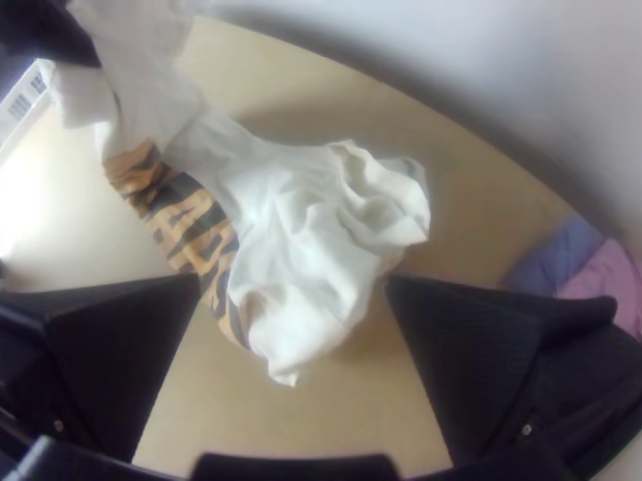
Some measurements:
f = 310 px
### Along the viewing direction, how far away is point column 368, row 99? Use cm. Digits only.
38.2

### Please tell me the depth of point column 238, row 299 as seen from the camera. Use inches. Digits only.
8.8

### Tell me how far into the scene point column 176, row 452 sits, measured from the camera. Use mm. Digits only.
264

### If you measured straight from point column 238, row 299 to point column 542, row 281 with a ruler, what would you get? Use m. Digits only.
0.309

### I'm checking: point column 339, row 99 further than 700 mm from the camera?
no

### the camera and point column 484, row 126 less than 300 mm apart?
no

